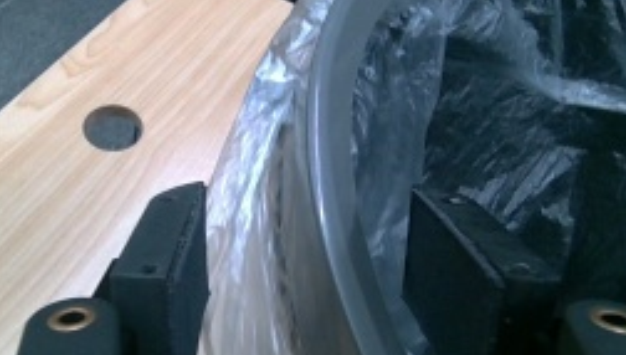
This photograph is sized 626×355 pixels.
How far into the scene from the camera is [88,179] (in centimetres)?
41.2

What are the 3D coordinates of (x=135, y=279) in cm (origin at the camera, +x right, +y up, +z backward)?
(-2.4, -1.4, -7.0)

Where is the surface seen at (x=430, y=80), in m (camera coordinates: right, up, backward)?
(0.043, 0.035, -0.204)

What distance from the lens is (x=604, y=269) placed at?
0.268 m

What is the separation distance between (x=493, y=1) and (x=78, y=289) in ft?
1.027

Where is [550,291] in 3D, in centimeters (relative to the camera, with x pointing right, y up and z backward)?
(3.1, -1.5, -7.4)

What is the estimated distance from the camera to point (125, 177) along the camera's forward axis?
423mm

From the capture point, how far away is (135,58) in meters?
0.495

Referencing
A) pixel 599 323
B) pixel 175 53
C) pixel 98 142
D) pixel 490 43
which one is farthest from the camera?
pixel 175 53

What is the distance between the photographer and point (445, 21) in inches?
7.93

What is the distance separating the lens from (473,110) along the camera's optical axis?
0.770 ft

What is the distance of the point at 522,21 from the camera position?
22.2 centimetres

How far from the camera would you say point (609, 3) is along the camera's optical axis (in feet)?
0.744

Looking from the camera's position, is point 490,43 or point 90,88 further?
point 90,88

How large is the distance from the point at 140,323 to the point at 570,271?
0.830 ft

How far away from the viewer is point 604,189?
26.0 cm

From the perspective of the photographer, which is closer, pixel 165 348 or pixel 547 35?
pixel 165 348

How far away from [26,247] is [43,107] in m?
0.131

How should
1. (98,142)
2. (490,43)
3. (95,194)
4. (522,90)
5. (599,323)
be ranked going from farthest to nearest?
(98,142)
(95,194)
(522,90)
(490,43)
(599,323)

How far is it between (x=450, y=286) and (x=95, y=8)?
152.9 centimetres

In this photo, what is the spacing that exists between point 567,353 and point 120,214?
380 mm

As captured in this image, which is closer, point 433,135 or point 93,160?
point 433,135

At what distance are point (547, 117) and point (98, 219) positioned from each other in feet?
1.017
